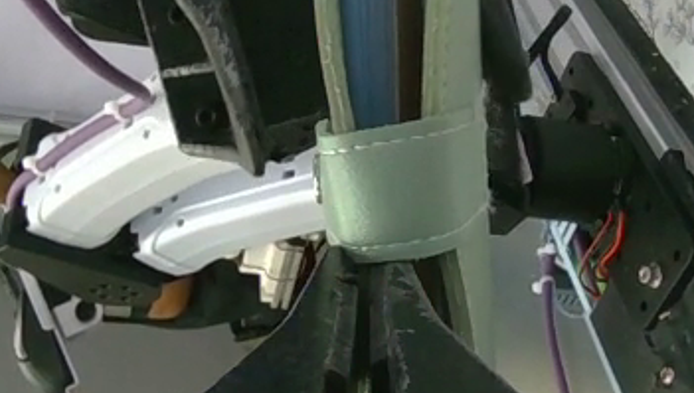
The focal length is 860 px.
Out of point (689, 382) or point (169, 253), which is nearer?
point (689, 382)

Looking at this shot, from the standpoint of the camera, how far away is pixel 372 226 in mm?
135

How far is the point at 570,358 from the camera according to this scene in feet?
1.844

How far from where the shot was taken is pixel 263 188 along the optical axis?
0.524 meters

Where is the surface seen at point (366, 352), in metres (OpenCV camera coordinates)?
(0.002, 0.019, 0.104)

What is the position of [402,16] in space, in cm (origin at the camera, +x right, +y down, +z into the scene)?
(0.9, -2.9, 13.4)

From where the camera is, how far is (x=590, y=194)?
1.645 feet

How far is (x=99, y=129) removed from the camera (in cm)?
48.1

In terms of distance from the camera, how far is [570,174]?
49.5 cm

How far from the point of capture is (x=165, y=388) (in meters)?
2.399

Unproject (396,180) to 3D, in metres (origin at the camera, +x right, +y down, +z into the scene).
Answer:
(0.008, -0.003, 0.133)

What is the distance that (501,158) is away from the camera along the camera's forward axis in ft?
1.513

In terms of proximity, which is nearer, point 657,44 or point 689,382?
point 689,382

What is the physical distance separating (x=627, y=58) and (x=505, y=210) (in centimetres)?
14.3

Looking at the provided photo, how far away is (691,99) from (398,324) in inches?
16.44

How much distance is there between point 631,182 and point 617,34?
113 millimetres

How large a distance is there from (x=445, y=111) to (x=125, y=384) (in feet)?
7.869

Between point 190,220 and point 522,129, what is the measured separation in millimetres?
213

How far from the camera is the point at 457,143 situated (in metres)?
0.133

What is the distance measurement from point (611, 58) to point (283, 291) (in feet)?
3.481

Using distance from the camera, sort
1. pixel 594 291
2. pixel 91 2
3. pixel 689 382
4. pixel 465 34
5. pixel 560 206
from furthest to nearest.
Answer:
pixel 594 291
pixel 560 206
pixel 689 382
pixel 91 2
pixel 465 34

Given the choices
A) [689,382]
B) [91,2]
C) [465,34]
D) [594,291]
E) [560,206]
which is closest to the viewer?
[465,34]

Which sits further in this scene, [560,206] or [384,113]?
[560,206]
